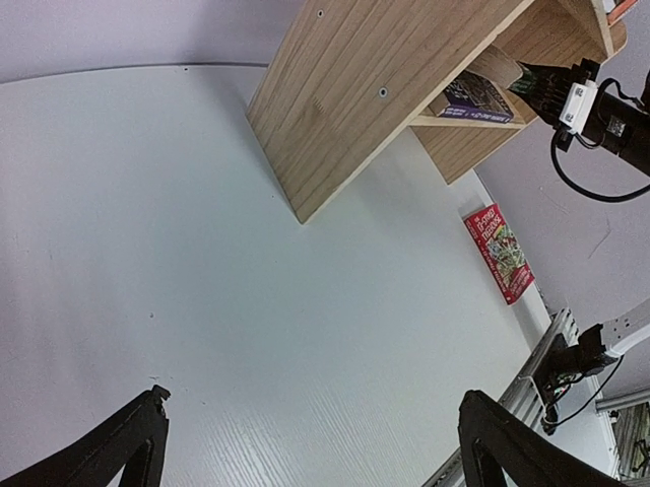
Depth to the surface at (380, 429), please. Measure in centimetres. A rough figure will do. 37 cm
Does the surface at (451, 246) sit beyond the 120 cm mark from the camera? no
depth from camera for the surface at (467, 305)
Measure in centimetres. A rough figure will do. 55 cm
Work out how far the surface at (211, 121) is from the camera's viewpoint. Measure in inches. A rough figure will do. 18 in
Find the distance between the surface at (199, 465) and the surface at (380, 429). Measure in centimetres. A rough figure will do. 22 cm
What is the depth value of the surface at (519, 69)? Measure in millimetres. 289 mm
